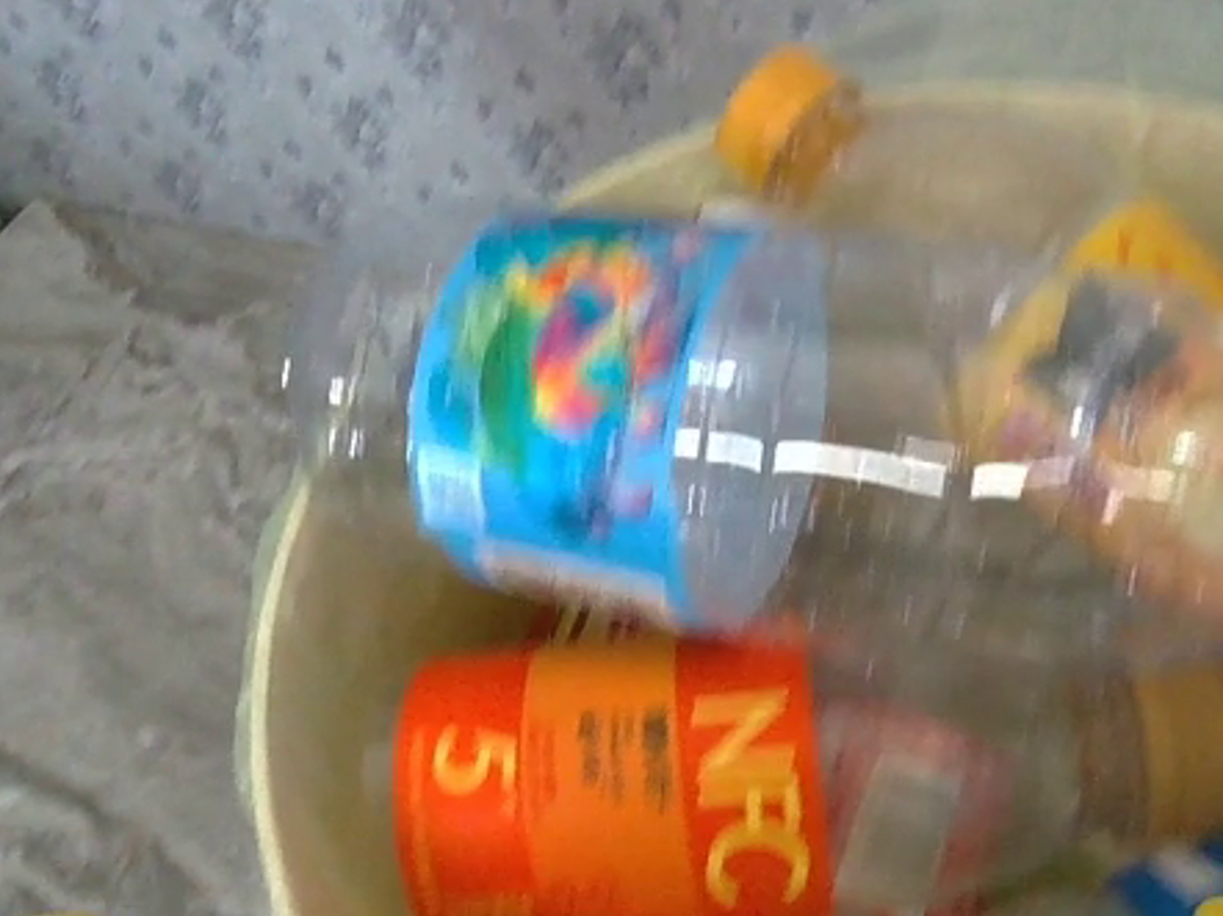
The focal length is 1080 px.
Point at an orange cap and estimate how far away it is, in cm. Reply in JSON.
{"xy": [792, 123], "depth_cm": 22.5}
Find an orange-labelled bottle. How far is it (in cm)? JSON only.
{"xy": [612, 787], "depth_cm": 18.7}
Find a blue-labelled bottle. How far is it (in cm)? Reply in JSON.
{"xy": [596, 427], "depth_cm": 16.4}
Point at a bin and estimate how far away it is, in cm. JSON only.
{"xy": [308, 718], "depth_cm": 19.4}
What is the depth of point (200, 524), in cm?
60.2
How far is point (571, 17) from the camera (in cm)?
51.0
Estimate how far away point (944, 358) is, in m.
0.160
